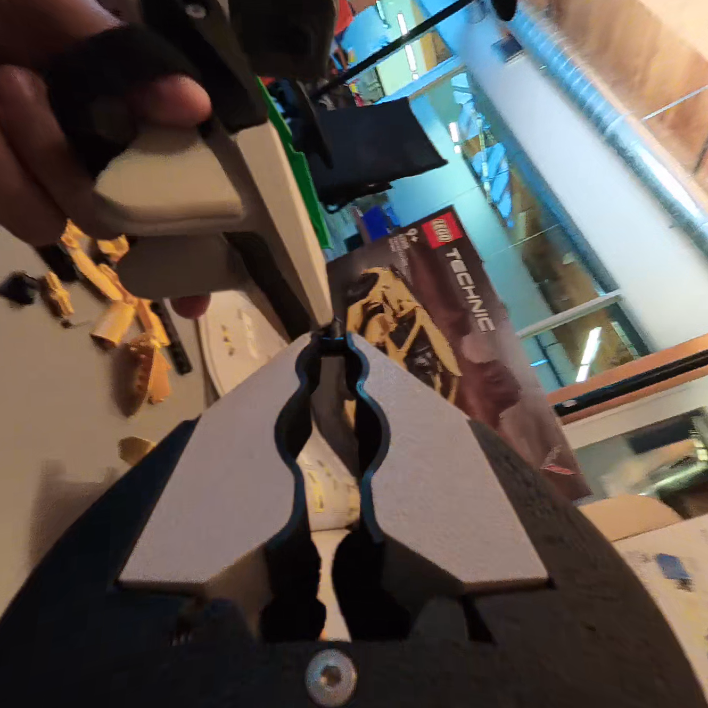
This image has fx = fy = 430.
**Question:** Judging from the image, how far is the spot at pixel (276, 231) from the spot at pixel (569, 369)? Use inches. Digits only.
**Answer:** 187.0

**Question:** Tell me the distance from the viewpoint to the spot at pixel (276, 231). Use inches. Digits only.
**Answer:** 5.4

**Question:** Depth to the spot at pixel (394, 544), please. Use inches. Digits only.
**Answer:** 2.7

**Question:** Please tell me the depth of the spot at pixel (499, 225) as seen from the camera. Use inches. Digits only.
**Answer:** 188.7

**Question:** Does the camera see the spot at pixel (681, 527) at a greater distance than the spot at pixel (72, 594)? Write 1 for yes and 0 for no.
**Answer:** 1

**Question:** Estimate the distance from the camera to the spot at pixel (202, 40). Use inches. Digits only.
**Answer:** 5.2

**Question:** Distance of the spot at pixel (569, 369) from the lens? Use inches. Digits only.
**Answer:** 171.7

